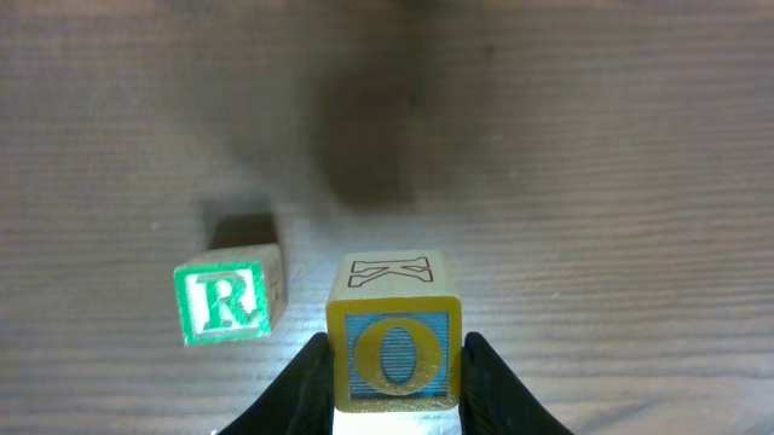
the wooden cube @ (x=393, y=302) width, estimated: 28 mm
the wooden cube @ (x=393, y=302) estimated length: 40 mm
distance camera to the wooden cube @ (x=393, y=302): 83 mm
